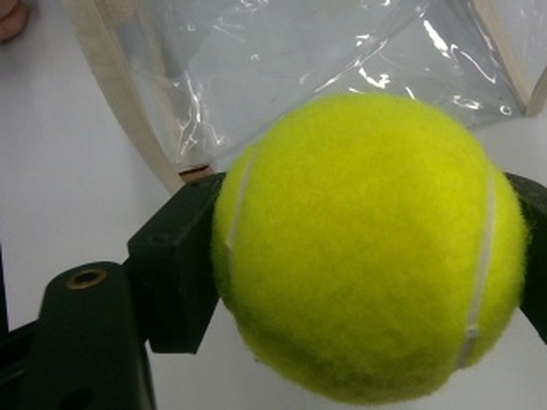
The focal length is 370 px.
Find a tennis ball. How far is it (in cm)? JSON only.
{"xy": [368, 246], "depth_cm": 6.6}
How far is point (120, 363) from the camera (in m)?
0.05
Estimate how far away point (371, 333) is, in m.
0.06
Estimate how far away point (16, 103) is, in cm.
29.6
